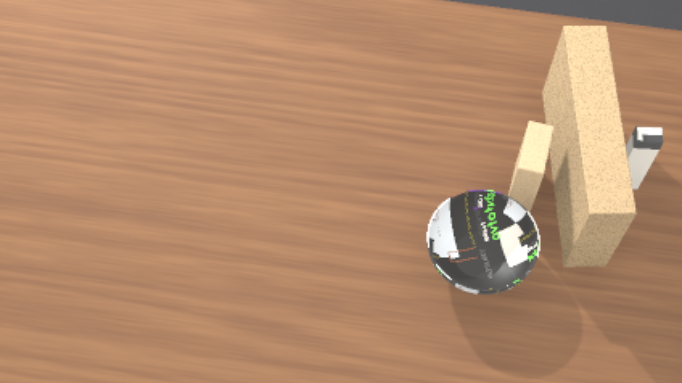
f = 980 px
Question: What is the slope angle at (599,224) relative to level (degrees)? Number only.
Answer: 90

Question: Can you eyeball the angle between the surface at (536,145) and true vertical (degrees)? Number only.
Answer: 90

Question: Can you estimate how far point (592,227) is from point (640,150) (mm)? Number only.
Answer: 94

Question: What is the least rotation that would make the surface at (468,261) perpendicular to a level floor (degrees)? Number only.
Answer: 90

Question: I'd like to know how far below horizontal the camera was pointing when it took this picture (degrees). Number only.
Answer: 61

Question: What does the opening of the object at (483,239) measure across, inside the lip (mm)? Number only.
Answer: 93

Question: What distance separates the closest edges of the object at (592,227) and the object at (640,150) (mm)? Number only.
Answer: 17

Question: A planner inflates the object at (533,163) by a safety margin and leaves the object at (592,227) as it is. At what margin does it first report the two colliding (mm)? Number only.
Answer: 11

